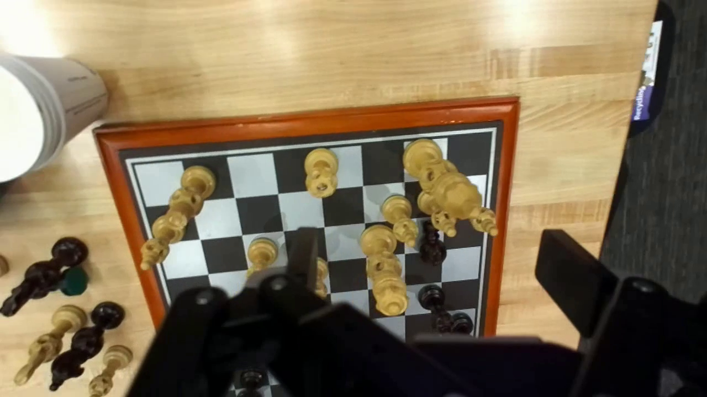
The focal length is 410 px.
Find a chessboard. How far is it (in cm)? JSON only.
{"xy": [251, 149], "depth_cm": 35.7}
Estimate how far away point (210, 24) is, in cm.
33.4
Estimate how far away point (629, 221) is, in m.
1.725
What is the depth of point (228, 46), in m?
0.342
